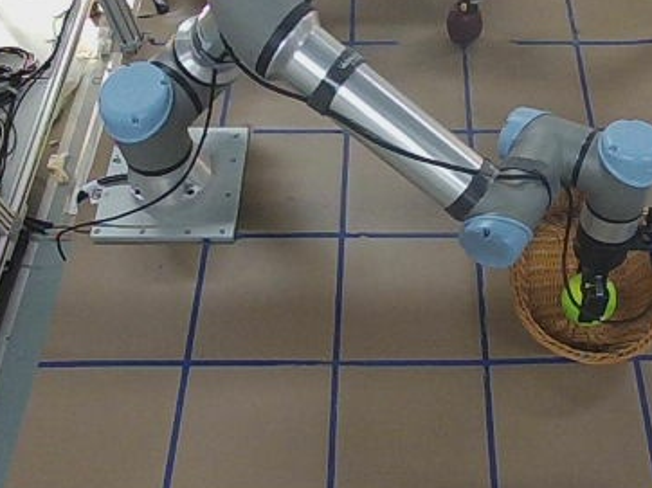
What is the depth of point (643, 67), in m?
1.386
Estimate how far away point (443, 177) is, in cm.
74.7
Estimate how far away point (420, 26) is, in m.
1.452
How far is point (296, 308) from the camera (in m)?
1.114
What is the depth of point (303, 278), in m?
1.144
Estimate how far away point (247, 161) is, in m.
1.261
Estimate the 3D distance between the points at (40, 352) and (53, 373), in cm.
4.7
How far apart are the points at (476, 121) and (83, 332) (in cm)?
80.6
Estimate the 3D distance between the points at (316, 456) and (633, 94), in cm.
93.7
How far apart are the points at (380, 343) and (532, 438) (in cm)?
28.0
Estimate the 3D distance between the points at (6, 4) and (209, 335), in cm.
209.5
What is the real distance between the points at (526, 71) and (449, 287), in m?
0.541
